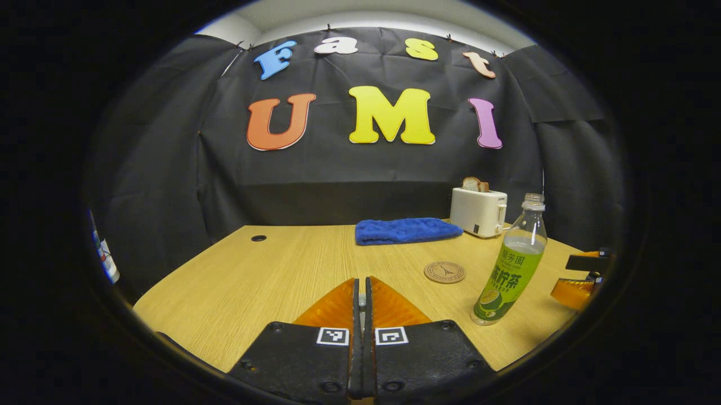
Pick the nearer of the round coaster at pixel 444,272 and point 409,174. -> The round coaster at pixel 444,272.
Estimate the distance from the camera to point 465,259. (in millimetres) -> 352 mm.
Please tell me the depth of point 300,323 as seen from the camera. (in millimetres) -> 76 mm.
Say how far the round coaster at pixel 444,272 is from point 465,259. (in millimetres) -> 96 mm.
Which is nearer in depth, point 423,306 or point 259,105? -> Point 423,306.
So how far away from us is point 289,306 in this picture in millimetres? -> 222 mm.
